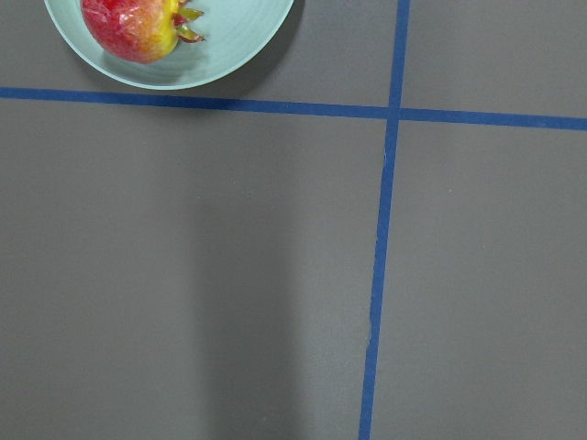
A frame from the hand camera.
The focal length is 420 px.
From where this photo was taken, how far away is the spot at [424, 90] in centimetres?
36.3
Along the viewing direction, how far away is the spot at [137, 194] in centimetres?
39.2
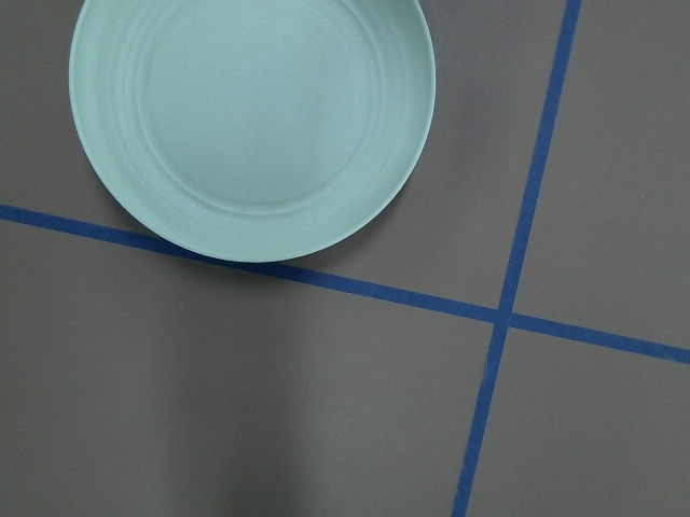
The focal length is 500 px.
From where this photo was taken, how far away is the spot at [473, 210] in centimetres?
34.8
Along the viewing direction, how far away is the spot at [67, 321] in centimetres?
34.4
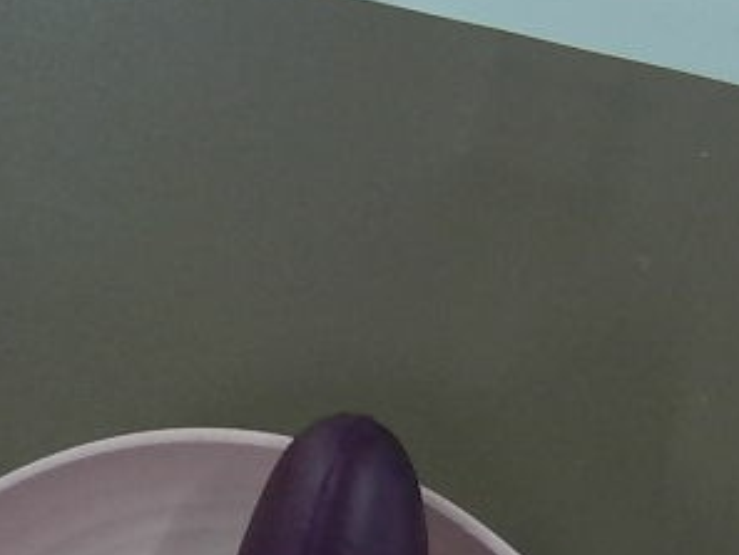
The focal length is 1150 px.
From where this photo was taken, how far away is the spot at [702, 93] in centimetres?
27.1
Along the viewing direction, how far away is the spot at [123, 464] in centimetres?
24.7
